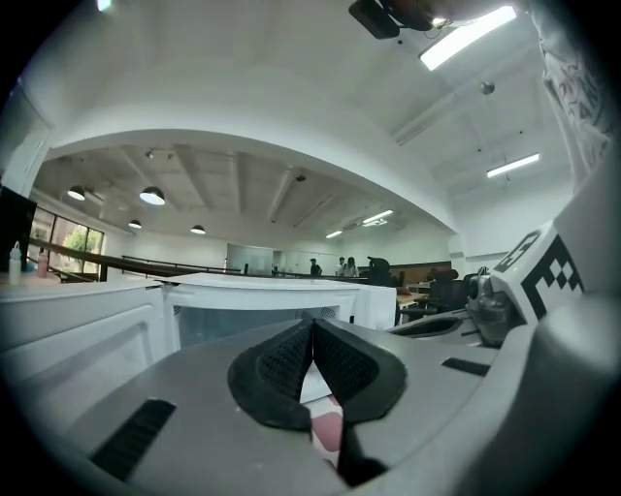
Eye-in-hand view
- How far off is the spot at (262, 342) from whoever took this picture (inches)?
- The camera is 2.7 in from the spot at (262, 342).
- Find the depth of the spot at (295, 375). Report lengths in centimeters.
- Somewhere near 8.0 cm.
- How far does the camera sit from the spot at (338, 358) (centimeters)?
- 7.6 cm, roughly.
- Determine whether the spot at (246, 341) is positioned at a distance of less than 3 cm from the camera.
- no
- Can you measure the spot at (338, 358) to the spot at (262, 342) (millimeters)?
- Just about 46 mm.
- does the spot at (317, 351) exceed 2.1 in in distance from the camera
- yes
